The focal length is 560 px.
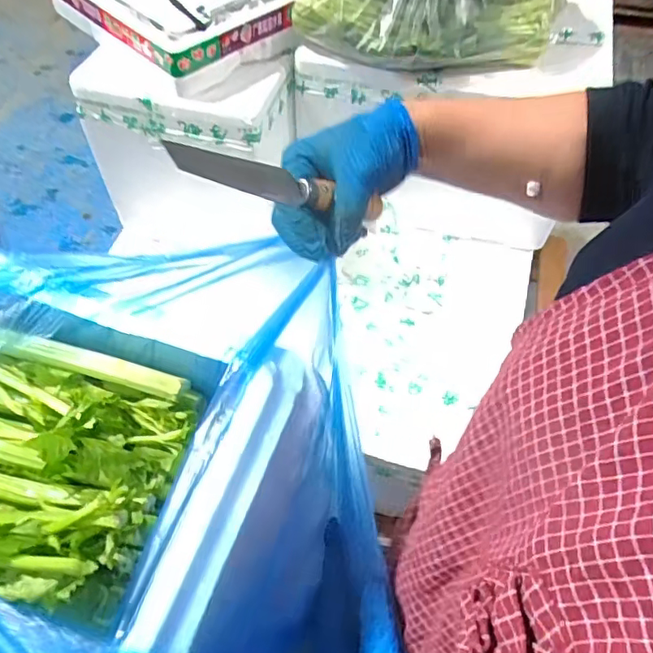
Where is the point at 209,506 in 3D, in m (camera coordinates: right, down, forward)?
(-0.064, 0.098, 0.303)

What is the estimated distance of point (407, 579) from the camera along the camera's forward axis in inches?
14.26

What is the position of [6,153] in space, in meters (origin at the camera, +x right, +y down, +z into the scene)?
(-1.326, -0.717, 2.301)

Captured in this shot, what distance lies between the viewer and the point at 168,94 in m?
0.949

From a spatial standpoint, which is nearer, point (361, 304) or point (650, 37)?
point (361, 304)

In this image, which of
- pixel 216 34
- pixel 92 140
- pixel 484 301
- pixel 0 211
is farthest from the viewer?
pixel 0 211

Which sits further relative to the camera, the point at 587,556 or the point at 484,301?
the point at 484,301

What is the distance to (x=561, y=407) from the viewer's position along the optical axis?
0.247 metres

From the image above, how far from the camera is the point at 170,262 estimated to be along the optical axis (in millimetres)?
403

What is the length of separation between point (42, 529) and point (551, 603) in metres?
0.245

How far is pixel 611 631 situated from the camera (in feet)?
0.610

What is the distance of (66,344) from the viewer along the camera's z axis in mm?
374

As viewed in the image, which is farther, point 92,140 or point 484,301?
point 484,301

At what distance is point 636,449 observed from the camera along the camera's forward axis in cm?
19.9

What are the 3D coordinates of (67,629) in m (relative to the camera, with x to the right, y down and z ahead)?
(-0.123, 0.145, 0.262)

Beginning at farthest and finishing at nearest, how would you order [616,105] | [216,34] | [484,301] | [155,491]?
[484,301], [216,34], [616,105], [155,491]

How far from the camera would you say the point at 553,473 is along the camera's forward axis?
243mm

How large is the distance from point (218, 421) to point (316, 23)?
0.895 m

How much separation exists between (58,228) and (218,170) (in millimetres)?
2018

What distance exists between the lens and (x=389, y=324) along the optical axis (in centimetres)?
119.4

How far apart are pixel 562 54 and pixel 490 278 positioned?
420mm

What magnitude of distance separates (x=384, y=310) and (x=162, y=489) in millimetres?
879

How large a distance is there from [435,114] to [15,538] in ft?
1.291
